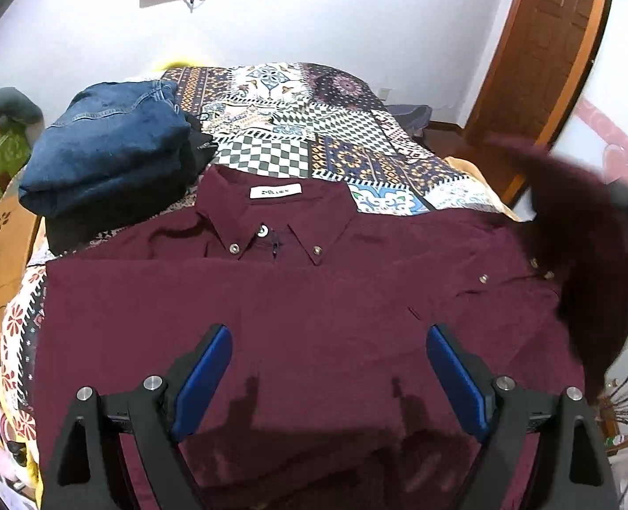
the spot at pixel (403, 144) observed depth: 0.552 m
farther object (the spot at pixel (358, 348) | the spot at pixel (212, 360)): the spot at pixel (358, 348)
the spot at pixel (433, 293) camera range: 0.228 m
